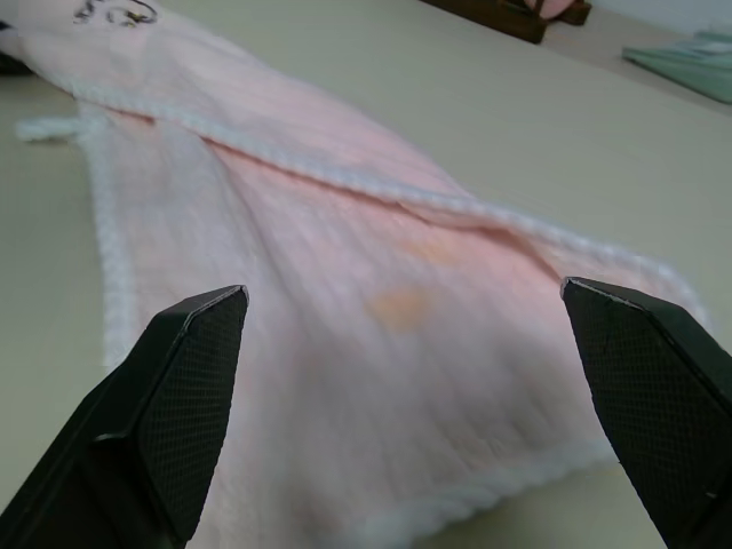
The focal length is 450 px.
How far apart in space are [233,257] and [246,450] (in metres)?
0.084

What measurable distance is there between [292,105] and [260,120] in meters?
0.029

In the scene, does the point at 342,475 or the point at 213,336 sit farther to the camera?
the point at 342,475

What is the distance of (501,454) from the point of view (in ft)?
0.463

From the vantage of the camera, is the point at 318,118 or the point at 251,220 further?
the point at 318,118

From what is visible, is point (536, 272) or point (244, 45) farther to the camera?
point (244, 45)

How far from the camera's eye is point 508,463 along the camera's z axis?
139 mm

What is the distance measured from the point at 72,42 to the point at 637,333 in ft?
1.289

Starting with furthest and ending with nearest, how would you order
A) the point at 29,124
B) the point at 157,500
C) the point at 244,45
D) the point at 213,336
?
the point at 244,45 → the point at 29,124 → the point at 213,336 → the point at 157,500

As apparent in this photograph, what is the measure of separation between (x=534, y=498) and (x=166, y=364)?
11.6 centimetres

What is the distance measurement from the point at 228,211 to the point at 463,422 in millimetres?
139

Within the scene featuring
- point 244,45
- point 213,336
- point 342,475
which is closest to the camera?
point 213,336

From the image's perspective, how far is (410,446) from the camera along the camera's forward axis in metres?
0.140

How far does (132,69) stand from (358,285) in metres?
0.243

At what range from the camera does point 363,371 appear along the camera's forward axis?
0.158 m

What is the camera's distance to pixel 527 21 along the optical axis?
45.6 centimetres

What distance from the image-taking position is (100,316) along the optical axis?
0.164 metres

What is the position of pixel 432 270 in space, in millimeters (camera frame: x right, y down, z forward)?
(32, -1, 200)

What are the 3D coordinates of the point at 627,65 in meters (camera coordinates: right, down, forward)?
(0.259, -0.202, 0.433)

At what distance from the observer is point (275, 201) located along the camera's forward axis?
22.2 centimetres

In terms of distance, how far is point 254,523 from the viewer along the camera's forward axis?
4.80 inches

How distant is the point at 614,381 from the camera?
8.2cm

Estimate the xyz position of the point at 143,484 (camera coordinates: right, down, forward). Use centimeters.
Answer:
(-2.9, 2.8, 5.9)
